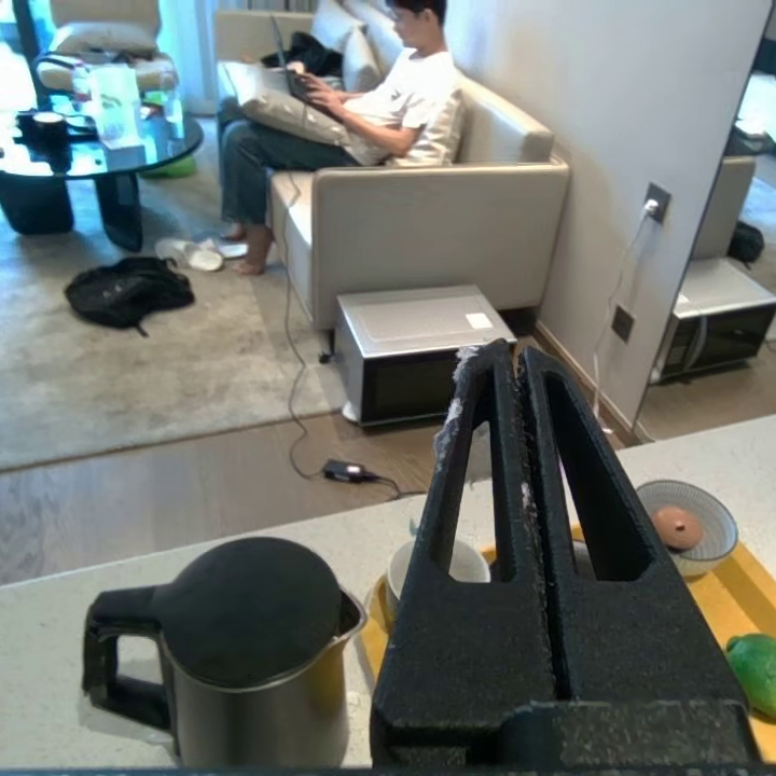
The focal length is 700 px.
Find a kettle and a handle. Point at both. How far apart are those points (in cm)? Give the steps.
Kettle: pixel (254, 618), depth ≈ 45.4 cm
Handle: pixel (120, 615), depth ≈ 44.4 cm
Gap across the image ≈ 8.4 cm
Depth gap = 45.4 - 44.4 = 1.0 cm
Distance = √(gap across the image² + depth gap²) = √(8.4² + 1.0²) = 8.5 cm
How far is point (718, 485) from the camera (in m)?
0.876
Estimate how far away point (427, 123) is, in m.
2.451
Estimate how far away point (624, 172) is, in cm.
206.4
